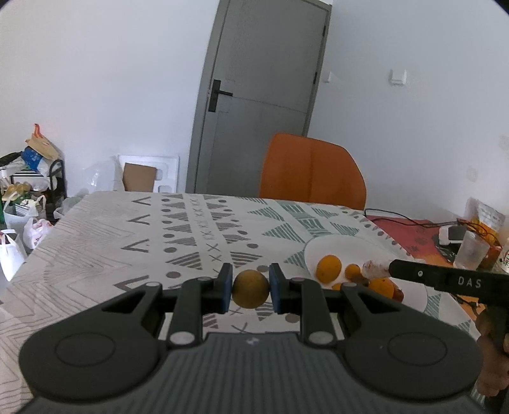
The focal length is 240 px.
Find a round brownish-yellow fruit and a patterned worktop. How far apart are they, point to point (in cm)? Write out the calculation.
Round brownish-yellow fruit: pixel (250, 289), depth ~ 12.5 cm
Patterned worktop: pixel (95, 255), depth ~ 27.3 cm
Difference in the image plane ~ 21.7 cm
Depth difference = 27.3 - 12.5 = 14.8 cm
Distance = sqrt(difference in the image plane**2 + depth difference**2) = sqrt(21.7**2 + 14.8**2) = 26.3 cm
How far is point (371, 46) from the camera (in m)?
1.05
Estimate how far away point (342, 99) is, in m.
1.38
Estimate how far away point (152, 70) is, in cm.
129.4
